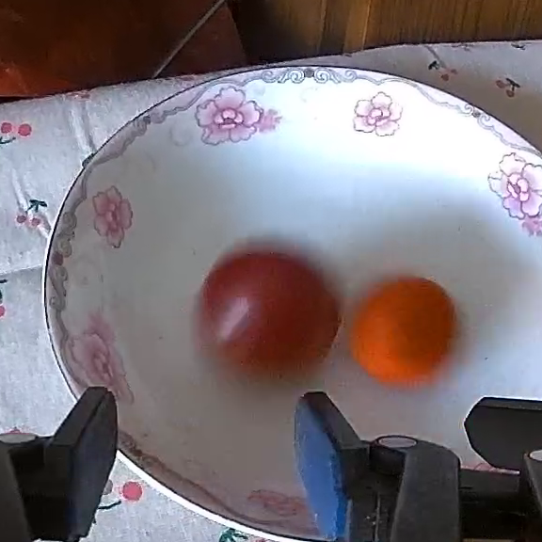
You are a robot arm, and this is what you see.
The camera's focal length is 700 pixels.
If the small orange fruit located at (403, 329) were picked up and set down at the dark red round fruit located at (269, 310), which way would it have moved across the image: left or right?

left

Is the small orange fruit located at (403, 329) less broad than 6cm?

Yes.

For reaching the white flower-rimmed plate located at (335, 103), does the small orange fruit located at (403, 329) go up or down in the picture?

up

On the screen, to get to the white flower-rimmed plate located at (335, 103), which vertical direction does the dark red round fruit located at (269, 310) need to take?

up

